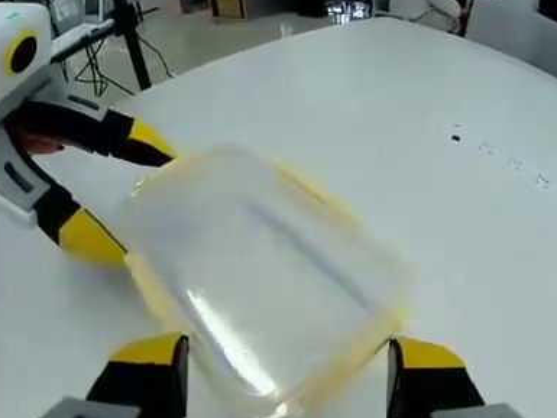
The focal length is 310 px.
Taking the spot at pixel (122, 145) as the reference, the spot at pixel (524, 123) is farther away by 14.4 cm.
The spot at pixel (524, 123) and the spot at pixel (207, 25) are 457.4 cm apart.
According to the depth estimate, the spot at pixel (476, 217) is 23.6 cm from the camera.
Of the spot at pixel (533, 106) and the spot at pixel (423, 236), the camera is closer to the spot at pixel (423, 236).
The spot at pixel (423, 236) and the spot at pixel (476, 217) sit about 6.3 cm from each other.
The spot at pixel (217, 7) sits 400.6 cm from the camera.
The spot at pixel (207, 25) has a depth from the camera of 382.4 cm.
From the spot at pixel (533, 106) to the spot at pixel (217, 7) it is 493.6 cm.
